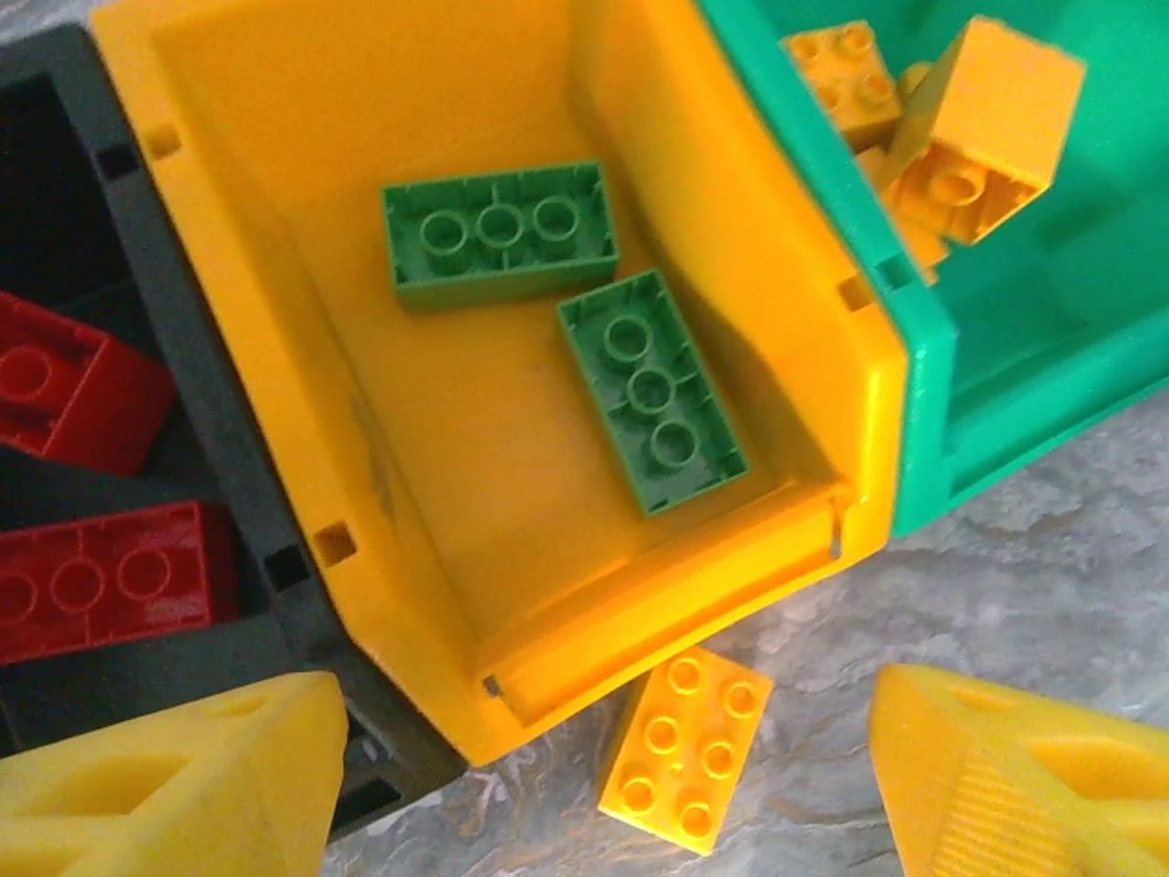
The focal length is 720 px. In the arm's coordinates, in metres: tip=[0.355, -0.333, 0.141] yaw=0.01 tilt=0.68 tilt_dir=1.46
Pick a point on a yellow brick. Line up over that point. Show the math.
Yellow brick: at (691, 750)
Where the gripper would land: (572, 665)
Error right in the picture: about 0.032 m
Error up in the picture: about -0.024 m
Picture right, in the arm's axes = (cos(yaw), sin(yaw)) = (cos(0.01), sin(0.01)) = (1.000, 0.010)
Picture up, in the arm's axes = (-sin(yaw), cos(yaw)) = (-0.010, 1.000)
Move = error right * picture right + error up * picture up = 0.032 * (1.000, 0.010) + (-0.024) * (-0.010, 1.000) = (0.032, -0.024) m
New position = tip + move = (0.355, -0.333) + (0.032, -0.024) = (0.387, -0.357) m
Distance to move = sqrt(0.032^2 + (-0.024)^2) = 0.040 m
Lined up to begin with (within 0.02 m)? 0.040 >= 0.02, so no
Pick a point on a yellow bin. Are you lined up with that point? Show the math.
Yellow bin: at (455, 549)
Where the gripper would land: (572, 665)
Error right in the picture: about -0.032 m
Error up in the picture: about 0.029 m
Picture right, in the arm's axes = (cos(yaw), sin(yaw)) = (cos(0.01), sin(0.01)) = (1.000, 0.010)
Picture up, in the arm's axes = (-sin(yaw), cos(yaw)) = (-0.010, 1.000)
Move = error right * picture right + error up * picture up = -0.032 * (1.000, 0.010) + 0.029 * (-0.010, 1.000) = (-0.032, 0.029) m
New position = tip + move = (0.355, -0.333) + (-0.032, 0.029) = (0.323, -0.304) m
Distance to move = sqrt((-0.032)^2 + 0.029^2) = 0.043 m
Lined up (within 0.02 m)? 0.043 >= 0.02, so no
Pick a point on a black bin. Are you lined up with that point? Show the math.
Black bin: at (112, 273)
Where the gripper would land: (572, 665)
Error right in the picture: about -0.135 m
Error up in the picture: about 0.107 m
Picture right, in the arm's axes = (cos(yaw), sin(yaw)) = (cos(0.01), sin(0.01)) = (1.000, 0.010)
Picture up, in the arm's axes = (-sin(yaw), cos(yaw)) = (-0.010, 1.000)
Move = error right * picture right + error up * picture up = -0.135 * (1.000, 0.010) + 0.107 * (-0.010, 1.000) = (-0.136, 0.106) m
New position = tip + move = (0.355, -0.333) + (-0.136, 0.106) = (0.219, -0.227) m
Distance to move = sqrt((-0.136)^2 + 0.106^2) = 0.172 m
Lined up (within 0.02 m)? 0.172 >= 0.02, so no
